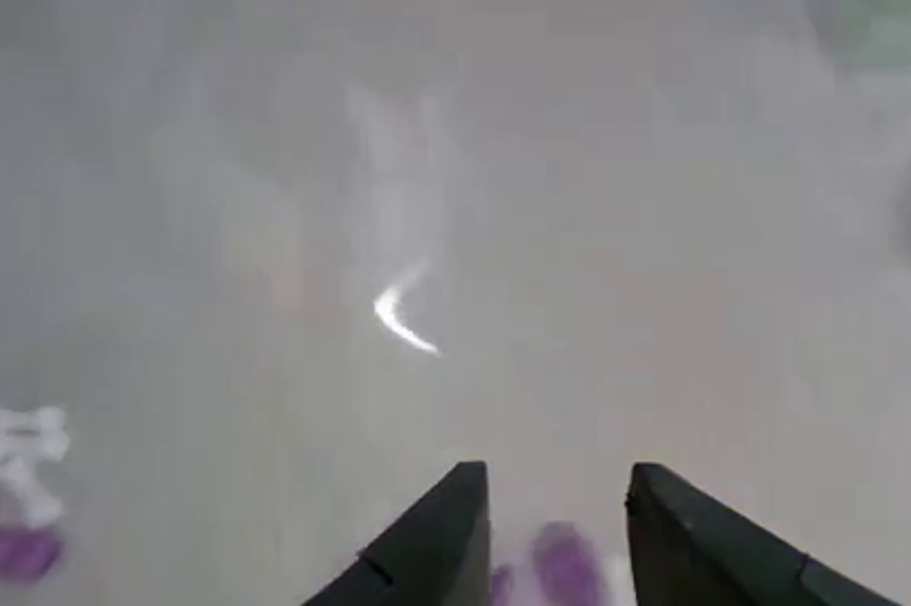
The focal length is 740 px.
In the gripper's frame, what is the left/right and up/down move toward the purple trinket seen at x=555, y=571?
right 2 millimeters, then down 55 millimeters
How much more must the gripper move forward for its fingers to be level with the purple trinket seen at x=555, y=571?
roughly 61 millimeters
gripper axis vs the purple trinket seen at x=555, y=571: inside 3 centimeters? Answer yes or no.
no
